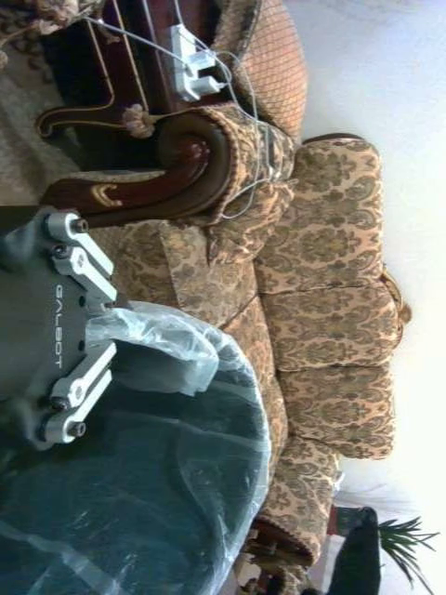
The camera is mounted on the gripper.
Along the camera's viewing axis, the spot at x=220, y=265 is 4.6 ft out.
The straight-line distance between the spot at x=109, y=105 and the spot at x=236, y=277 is 2.7 ft.
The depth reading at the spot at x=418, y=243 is 6.0 ft.
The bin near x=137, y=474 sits 0.9 ft from the camera.
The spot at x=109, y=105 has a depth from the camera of 3.7 ft.
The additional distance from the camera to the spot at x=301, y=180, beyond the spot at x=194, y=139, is 1.7 ft.
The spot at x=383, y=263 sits 6.2 ft from the camera.
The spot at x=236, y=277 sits 5.0 ft from the camera.
